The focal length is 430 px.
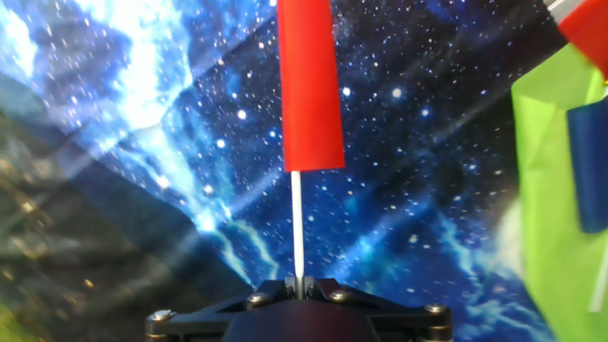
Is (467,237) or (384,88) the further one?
(467,237)

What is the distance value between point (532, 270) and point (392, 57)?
29.0 cm

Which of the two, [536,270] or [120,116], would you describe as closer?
[120,116]

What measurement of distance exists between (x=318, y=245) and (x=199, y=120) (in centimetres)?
19.4

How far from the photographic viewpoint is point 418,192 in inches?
19.05

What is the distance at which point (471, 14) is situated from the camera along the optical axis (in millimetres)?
448

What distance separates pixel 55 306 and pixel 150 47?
1.033ft

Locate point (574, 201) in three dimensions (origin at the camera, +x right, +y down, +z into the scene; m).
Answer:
(0.293, 0.038, 0.472)

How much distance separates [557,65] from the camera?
461 millimetres

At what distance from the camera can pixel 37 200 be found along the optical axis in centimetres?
46.9

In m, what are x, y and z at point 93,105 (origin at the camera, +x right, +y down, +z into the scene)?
(-0.223, -0.064, 0.451)

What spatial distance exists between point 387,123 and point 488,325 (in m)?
0.276

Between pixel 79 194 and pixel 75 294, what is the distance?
0.391ft

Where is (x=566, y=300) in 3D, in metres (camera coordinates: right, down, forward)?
(0.308, 0.159, 0.510)

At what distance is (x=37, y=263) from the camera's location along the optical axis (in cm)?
48.4

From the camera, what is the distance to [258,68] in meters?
0.451

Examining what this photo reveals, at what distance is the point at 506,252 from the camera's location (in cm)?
50.0

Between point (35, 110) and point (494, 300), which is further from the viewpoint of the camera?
point (494, 300)

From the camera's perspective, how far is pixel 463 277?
50.5cm

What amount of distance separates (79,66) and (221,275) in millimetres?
270

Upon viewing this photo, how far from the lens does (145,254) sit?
487mm
